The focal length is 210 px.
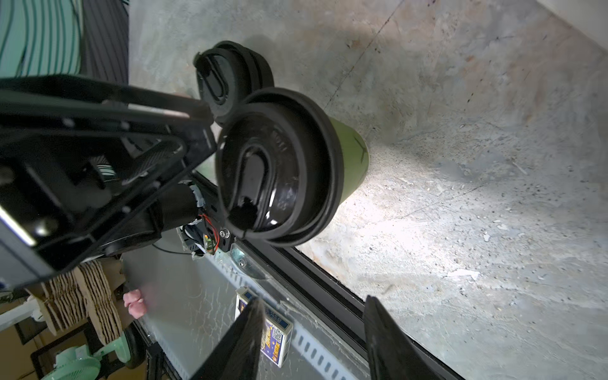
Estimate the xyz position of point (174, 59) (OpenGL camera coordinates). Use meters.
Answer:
(-0.220, 0.190, -0.339)

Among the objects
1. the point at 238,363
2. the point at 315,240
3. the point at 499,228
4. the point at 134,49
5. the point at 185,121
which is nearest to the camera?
the point at 238,363

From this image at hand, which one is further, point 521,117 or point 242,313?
point 521,117

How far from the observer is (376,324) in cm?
7.8

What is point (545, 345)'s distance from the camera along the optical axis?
160 mm

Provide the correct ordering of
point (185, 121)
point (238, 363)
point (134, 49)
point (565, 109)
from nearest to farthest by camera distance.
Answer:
point (238, 363), point (185, 121), point (565, 109), point (134, 49)

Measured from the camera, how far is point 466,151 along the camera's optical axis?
0.17m

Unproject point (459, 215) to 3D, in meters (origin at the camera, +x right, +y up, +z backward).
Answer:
(0.120, -0.022, -0.176)

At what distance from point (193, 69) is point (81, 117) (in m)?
0.30

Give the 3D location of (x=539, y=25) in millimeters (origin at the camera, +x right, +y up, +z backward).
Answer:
(146, 98, -137)

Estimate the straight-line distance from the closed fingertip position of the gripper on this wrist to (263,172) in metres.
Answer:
0.07

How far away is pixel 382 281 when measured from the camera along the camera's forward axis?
0.717 ft

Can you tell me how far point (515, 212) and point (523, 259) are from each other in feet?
0.11

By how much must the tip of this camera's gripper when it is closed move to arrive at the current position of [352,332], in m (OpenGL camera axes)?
(0.047, -0.108, -0.155)

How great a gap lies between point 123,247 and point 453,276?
341mm

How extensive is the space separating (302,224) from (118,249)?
9.91 inches

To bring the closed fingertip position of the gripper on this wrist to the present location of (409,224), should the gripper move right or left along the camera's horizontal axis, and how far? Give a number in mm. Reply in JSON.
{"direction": "right", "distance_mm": 90}

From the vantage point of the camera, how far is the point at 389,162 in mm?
197

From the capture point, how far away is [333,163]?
0.11 metres

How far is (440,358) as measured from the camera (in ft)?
0.66

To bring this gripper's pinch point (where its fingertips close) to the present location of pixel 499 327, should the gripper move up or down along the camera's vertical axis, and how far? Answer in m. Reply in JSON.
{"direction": "down", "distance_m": 0.057}

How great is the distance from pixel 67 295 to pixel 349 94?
2.833 feet

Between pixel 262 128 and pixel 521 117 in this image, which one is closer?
pixel 262 128

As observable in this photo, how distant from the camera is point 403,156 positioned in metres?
0.19

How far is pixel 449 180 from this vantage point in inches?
6.92

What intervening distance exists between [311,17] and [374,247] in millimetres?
226

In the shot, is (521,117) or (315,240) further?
(315,240)
